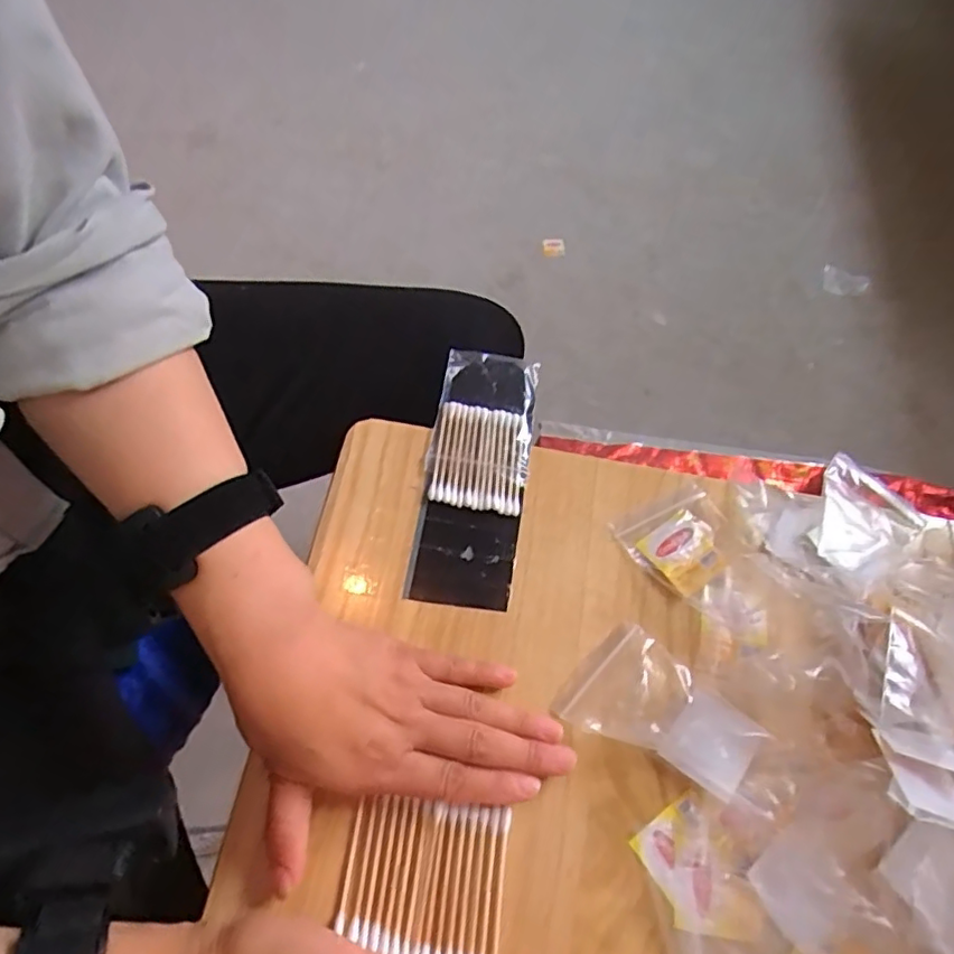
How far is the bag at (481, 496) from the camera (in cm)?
39.7
